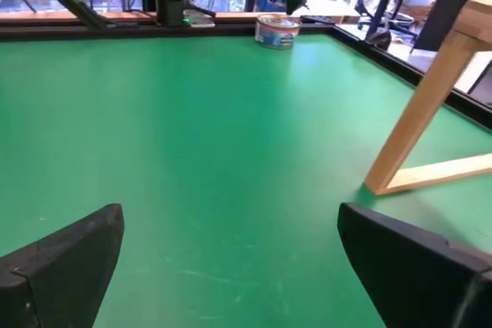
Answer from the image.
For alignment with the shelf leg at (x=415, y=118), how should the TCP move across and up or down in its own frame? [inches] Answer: Right: 6.4in; up: 0.3in
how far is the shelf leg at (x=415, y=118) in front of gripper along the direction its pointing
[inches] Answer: 5.6in
